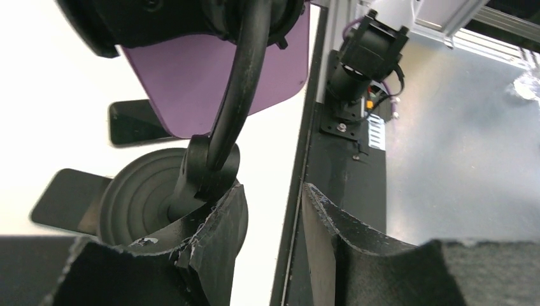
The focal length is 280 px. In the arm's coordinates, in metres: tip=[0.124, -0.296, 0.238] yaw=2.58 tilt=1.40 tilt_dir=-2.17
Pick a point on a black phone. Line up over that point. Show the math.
Black phone: pixel (135, 127)
Spot straight below the gripper: (234, 258)
Offset right in the picture ~ -0.148 m
Offset up in the picture ~ 0.161 m
Picture right, in the arm's axes = (cos(yaw), sin(yaw)) = (cos(2.58), sin(2.58)) = (-0.846, 0.533)
Picture up, in the arm's axes = (-sin(yaw), cos(yaw)) = (-0.533, -0.846)
Move = offset right * picture right + offset up * picture up = -0.148 * (-0.846, 0.533) + 0.161 * (-0.533, -0.846) = (0.039, -0.215) m
New position = tip + move = (0.124, -0.296) + (0.039, -0.215) = (0.163, -0.511) m
Length of the move = sqrt(0.039**2 + (-0.215)**2) = 0.219 m
Lined up before the move (within 0.02 m)? 0.219 >= 0.02, so no
